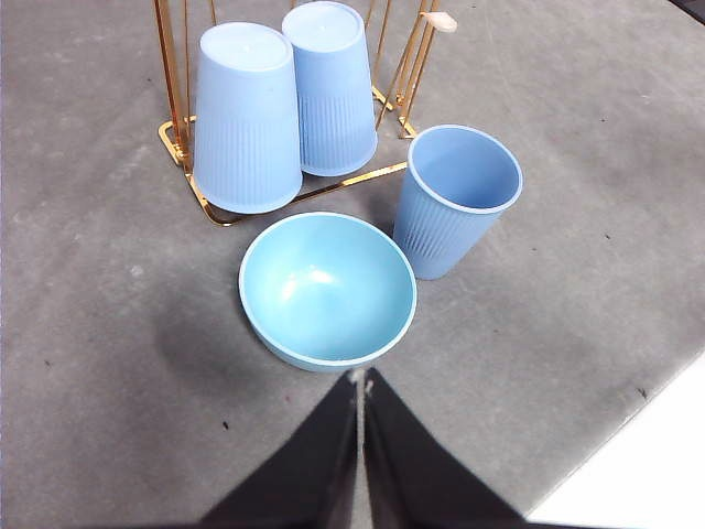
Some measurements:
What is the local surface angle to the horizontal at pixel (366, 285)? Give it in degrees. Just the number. 44
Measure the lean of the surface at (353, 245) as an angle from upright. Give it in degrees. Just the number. 29
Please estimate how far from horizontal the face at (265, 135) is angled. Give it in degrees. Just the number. 79
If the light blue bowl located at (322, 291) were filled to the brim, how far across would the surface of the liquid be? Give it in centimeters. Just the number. 11.6
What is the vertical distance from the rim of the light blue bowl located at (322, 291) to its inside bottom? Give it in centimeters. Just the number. 5.0
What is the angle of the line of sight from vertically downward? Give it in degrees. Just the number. 35
